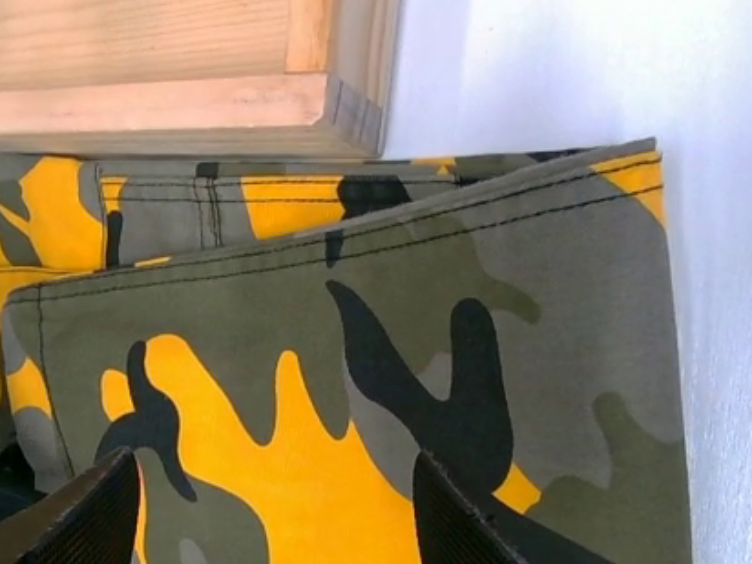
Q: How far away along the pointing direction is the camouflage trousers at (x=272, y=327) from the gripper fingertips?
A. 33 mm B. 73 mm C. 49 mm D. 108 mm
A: D
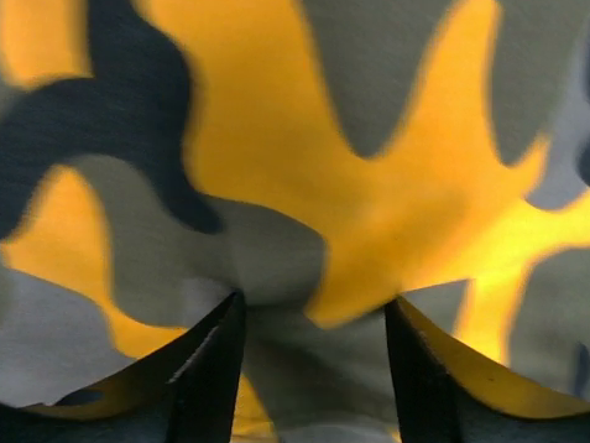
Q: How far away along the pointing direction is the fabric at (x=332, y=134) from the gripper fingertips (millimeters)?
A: 6 mm.
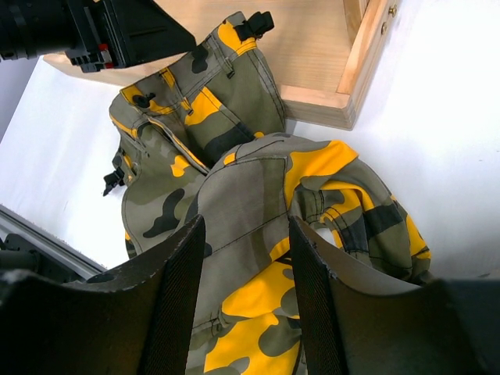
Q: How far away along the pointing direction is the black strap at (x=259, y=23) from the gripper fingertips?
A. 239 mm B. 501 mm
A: A
